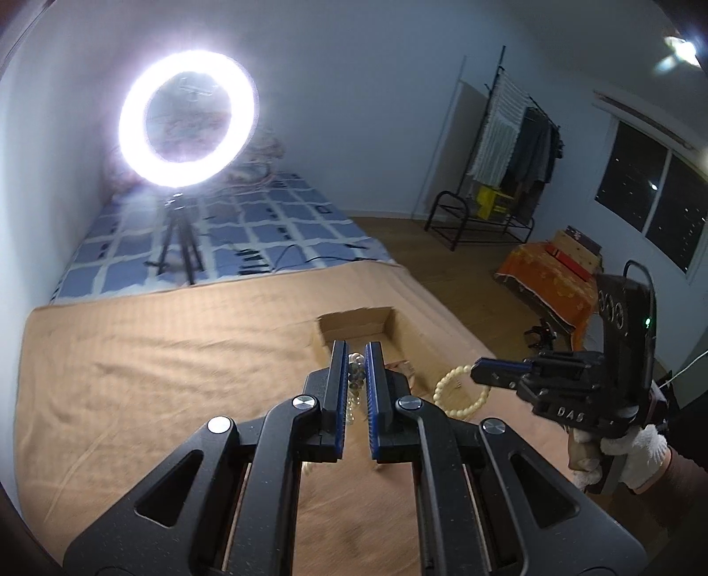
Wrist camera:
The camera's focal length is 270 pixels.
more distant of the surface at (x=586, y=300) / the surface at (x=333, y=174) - The surface at (x=333, y=174).
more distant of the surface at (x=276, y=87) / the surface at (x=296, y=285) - The surface at (x=276, y=87).
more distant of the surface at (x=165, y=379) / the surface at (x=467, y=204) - The surface at (x=467, y=204).
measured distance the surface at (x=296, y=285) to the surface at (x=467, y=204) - 163.8 centimeters.
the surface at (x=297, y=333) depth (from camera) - 48.7 centimeters.
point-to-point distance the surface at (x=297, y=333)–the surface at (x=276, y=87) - 141.1 centimeters.
